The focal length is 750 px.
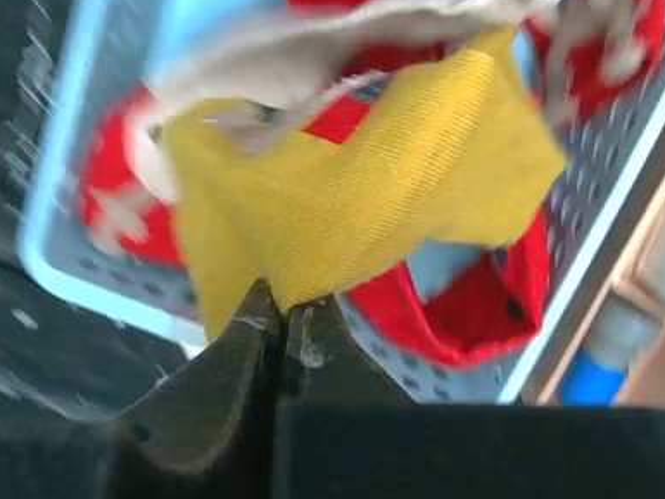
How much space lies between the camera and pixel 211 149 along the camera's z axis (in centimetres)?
15.5

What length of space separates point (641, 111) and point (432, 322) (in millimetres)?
122

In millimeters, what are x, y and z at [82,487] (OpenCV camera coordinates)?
(-11, 10, 33)

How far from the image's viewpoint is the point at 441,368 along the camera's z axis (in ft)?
1.12

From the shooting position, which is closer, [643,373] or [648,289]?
[648,289]

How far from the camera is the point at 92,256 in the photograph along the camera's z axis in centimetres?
32.4

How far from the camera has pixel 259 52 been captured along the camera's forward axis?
10.68 inches

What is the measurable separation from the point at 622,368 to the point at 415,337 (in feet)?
0.43

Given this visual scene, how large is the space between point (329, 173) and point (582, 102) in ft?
0.69

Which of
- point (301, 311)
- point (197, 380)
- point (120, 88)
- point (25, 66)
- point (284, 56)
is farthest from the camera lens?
point (25, 66)

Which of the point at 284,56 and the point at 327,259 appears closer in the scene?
the point at 327,259

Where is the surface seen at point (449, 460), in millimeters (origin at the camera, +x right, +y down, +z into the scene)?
(5, 9, 33)

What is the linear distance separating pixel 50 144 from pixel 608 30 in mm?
224

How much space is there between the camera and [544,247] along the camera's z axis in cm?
29.7

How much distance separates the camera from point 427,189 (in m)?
0.13

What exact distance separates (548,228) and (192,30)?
0.18m

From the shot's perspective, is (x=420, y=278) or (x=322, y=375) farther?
(x=420, y=278)

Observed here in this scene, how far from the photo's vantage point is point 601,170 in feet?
0.96

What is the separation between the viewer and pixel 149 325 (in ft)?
1.02

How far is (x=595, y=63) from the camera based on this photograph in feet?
0.97

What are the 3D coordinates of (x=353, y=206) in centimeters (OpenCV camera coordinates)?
(0.3, -0.7, 12.6)

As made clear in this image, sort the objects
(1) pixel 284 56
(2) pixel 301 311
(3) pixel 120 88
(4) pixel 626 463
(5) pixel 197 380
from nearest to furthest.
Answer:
(4) pixel 626 463 → (5) pixel 197 380 → (2) pixel 301 311 → (1) pixel 284 56 → (3) pixel 120 88

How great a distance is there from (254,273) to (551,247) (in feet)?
0.65
